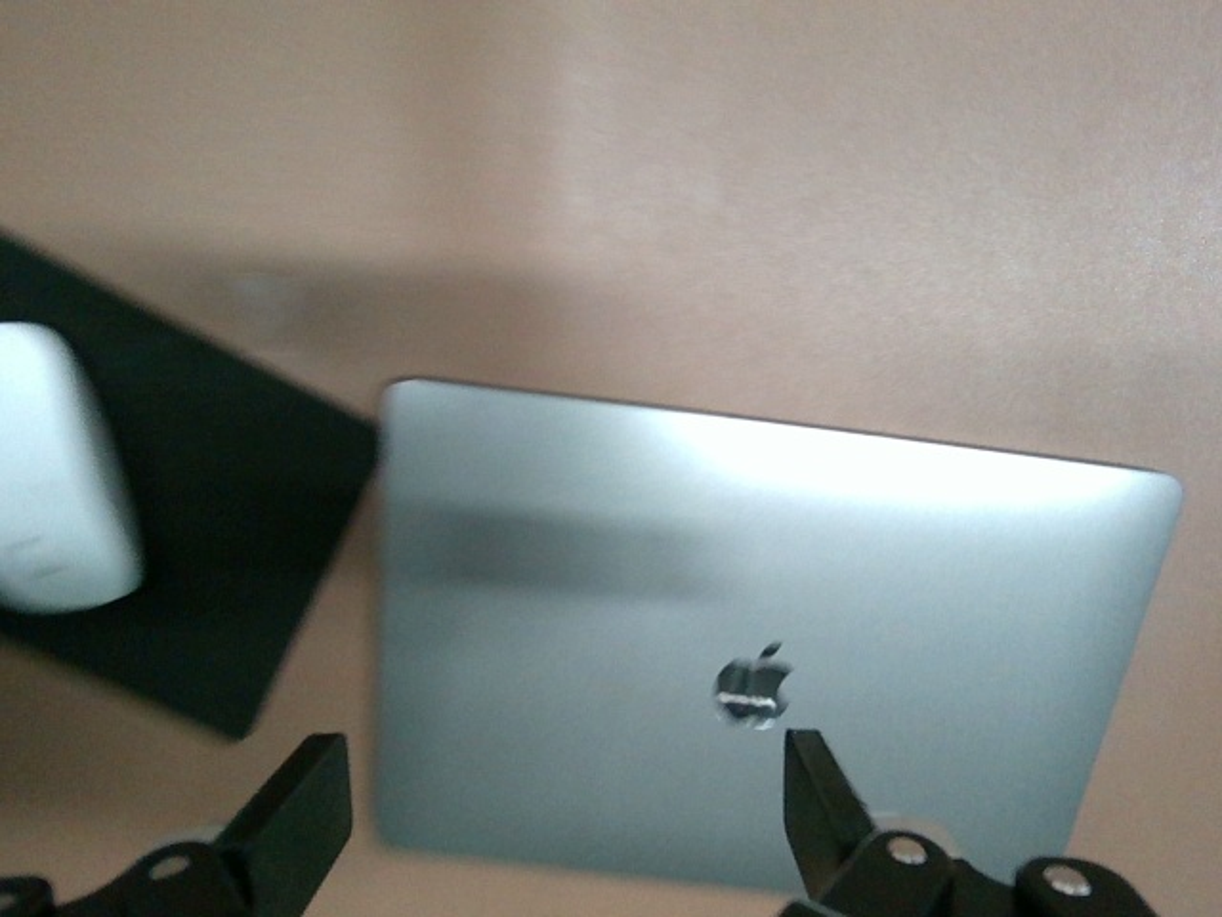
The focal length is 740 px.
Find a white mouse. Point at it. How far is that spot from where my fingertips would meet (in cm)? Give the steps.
Where the fingertips would meet: at (570, 746), depth ~ 16.4 cm
White mouse: at (58, 478), depth ~ 27.0 cm
Ahead = object depth - fingertip depth = 27.0 - 16.4 = 10.6 cm
Right of the fingertips ~ -19.6 cm
Down from the fingertips ~ -5.8 cm
Straight-line distance = sqrt(ahead**2 + right**2 + down**2) = sqrt(10.6**2 + (-19.6)**2 + (-5.8)**2) = 23.0 cm
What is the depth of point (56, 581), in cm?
28.4
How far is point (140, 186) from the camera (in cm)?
26.3
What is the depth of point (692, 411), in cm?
27.6
